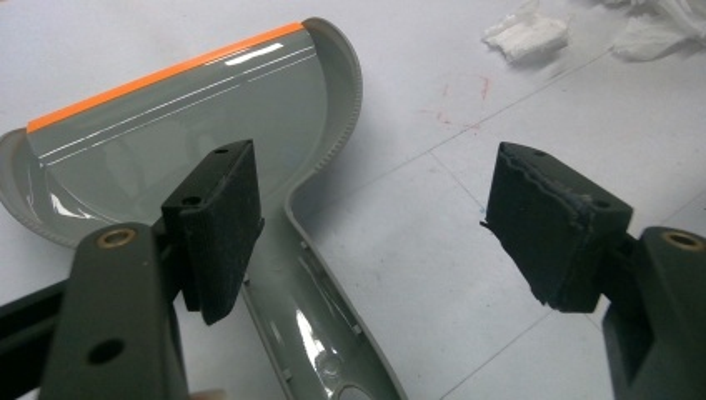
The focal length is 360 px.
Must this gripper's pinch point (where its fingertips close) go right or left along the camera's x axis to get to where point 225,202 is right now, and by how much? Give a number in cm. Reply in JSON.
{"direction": "left", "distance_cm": 3.5}

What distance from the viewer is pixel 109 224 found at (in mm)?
173

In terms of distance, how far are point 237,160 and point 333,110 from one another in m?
0.111

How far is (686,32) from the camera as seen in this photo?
0.233m

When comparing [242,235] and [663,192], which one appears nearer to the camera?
[242,235]

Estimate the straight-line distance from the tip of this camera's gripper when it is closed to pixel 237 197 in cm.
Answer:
3.8

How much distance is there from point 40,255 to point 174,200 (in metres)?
0.137

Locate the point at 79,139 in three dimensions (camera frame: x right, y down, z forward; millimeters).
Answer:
(-151, -34, 198)

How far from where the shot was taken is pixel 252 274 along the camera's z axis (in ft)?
0.426

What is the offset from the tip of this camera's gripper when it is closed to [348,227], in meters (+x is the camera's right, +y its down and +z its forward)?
(-0.007, 0.017, 0.061)

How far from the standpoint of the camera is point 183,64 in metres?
0.226

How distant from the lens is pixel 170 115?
0.681ft

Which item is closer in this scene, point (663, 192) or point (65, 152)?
point (663, 192)

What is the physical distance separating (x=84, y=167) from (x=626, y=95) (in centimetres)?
30.5

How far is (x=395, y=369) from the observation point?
137mm

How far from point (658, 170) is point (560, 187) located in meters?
0.145

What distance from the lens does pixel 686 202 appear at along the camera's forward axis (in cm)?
17.0

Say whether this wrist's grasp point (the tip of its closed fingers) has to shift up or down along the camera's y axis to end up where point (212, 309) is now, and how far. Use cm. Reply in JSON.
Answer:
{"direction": "down", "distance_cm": 3.0}

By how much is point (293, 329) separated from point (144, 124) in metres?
0.157

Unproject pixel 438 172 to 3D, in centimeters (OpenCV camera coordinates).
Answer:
(4.3, -1.4, 18.4)

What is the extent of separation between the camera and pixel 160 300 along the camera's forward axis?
62mm

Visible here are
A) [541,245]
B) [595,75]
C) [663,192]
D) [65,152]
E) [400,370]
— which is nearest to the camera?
[541,245]

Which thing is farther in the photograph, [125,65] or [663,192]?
[125,65]

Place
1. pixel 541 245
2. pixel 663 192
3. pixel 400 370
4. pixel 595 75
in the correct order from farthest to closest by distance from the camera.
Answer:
pixel 595 75 > pixel 663 192 > pixel 400 370 > pixel 541 245

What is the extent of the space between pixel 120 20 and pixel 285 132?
171mm

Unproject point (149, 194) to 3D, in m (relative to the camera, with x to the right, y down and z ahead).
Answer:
(-0.103, -0.003, 0.182)

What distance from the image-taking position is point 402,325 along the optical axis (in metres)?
0.145
